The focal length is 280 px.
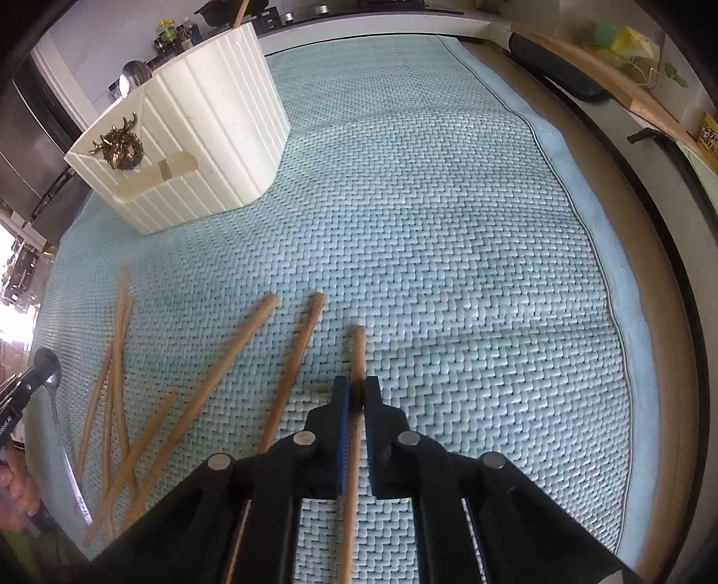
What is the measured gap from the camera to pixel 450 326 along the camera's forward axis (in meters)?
0.130

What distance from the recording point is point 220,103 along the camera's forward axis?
0.117 m

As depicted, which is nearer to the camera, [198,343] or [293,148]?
[198,343]

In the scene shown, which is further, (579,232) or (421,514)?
(579,232)

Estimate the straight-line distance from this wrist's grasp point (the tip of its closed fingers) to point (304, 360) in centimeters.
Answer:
2.9

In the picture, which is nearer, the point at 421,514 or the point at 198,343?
the point at 421,514

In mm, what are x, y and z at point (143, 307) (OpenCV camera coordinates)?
(-163, -3, 167)

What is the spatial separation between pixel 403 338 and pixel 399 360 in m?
0.011

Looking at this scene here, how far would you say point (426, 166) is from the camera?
17.3 cm

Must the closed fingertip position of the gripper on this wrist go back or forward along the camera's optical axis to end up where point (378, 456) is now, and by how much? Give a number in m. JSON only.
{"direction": "back", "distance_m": 0.059}

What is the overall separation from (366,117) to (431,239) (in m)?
0.151

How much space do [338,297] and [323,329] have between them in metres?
0.019

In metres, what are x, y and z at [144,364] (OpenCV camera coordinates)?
(-0.148, 0.037, 0.149)

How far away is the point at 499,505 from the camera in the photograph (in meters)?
0.046

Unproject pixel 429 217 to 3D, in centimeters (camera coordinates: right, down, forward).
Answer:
(4.5, -5.7, 15.6)

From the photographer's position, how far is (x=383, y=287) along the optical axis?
143 mm

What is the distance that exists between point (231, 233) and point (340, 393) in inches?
5.54

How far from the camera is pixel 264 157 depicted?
18.0 cm

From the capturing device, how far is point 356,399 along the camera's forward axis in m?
0.122

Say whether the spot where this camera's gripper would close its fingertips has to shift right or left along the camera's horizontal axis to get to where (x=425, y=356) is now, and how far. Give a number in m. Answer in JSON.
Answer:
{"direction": "right", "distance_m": 0.032}

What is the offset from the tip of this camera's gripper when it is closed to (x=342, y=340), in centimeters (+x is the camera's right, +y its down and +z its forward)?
(-0.7, -2.2, 0.7)

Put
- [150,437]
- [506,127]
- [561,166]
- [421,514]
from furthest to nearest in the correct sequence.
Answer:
[506,127], [561,166], [150,437], [421,514]

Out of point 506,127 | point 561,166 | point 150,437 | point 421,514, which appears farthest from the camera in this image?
point 506,127

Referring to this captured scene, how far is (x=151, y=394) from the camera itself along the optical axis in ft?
0.460

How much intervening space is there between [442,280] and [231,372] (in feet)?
0.408

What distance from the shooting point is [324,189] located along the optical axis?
176 mm

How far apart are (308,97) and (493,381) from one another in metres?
0.336
